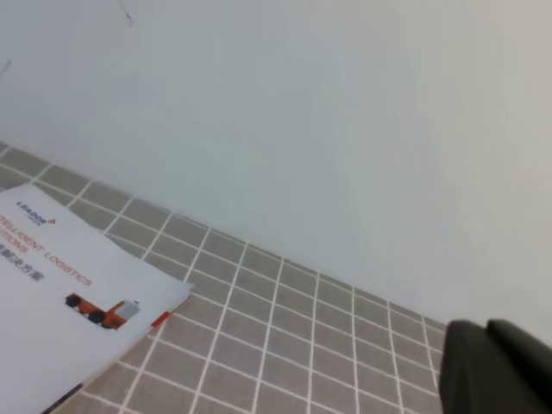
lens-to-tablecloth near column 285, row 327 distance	0.537 metres.
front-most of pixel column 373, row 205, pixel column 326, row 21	Pixel column 326, row 21.
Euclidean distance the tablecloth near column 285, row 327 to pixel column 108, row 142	0.281 metres.
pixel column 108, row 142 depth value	0.587 metres.
